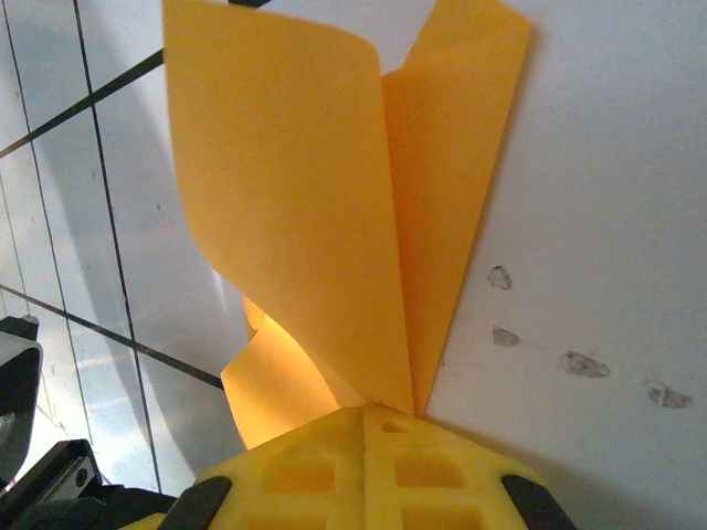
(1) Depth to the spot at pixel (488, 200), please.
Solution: I'd say 6.8cm.
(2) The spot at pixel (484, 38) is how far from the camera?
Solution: Around 6.2cm.
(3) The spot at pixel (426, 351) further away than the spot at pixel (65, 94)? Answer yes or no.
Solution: No
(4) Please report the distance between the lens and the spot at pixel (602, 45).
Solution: Looks like 5.4cm.
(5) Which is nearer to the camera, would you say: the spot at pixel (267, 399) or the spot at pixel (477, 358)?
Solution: Should be the spot at pixel (477, 358).
